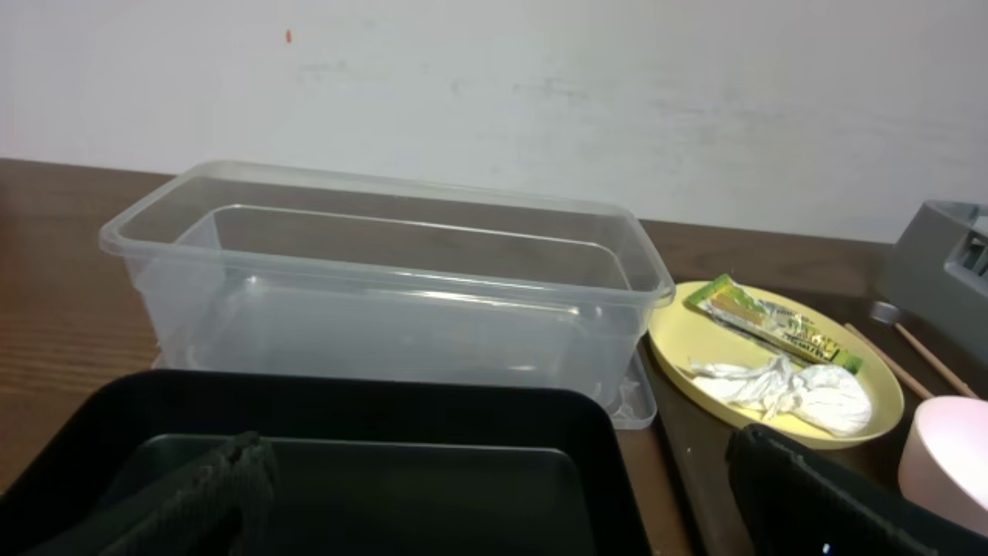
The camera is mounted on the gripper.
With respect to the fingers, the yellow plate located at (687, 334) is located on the right.
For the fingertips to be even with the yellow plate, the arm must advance 29.0 cm.
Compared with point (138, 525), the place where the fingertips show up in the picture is higher.
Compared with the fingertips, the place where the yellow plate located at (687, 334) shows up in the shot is higher.
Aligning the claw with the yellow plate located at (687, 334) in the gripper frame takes 16.1 cm to the right and 15.6 cm down.
